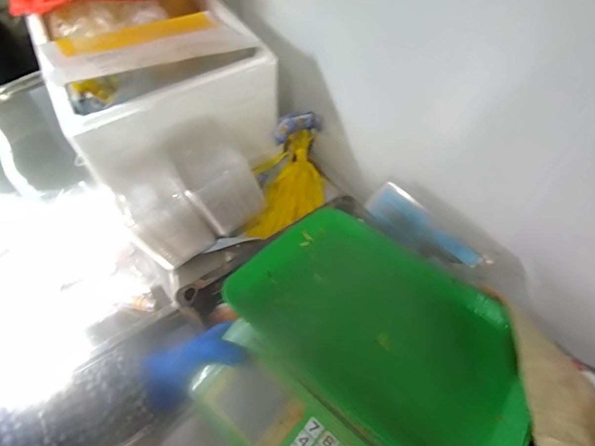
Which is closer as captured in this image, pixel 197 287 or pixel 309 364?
pixel 309 364

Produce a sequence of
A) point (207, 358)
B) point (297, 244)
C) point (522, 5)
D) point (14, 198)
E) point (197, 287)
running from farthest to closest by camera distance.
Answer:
point (14, 198) > point (522, 5) > point (197, 287) > point (297, 244) > point (207, 358)

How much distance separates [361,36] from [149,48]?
444 mm

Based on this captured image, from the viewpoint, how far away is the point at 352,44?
866 millimetres

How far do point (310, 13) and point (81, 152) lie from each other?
552 millimetres

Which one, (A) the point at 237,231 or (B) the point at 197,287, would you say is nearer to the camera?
(B) the point at 197,287

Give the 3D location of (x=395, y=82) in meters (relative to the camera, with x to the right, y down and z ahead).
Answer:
(0.216, -0.315, 0.904)

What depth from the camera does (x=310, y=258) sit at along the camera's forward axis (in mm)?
480

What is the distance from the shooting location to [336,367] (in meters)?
0.403

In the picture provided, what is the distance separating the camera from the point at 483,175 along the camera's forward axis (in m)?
0.943

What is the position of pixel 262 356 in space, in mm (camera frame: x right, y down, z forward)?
(-37, 136, 394)

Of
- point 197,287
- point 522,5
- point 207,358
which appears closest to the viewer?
point 207,358

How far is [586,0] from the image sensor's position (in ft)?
2.506

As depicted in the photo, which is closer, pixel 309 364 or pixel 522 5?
pixel 309 364

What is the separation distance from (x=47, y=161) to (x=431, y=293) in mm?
1180

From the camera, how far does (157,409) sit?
1.318ft

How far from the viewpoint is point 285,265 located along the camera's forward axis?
0.459 m

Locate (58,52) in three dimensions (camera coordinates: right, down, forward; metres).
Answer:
(-0.496, -0.354, 0.768)

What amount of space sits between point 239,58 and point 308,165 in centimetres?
29.8

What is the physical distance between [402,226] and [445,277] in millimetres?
187

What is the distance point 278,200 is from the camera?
0.923 m

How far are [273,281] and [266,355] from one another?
0.267 feet

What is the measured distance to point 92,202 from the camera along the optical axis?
880mm
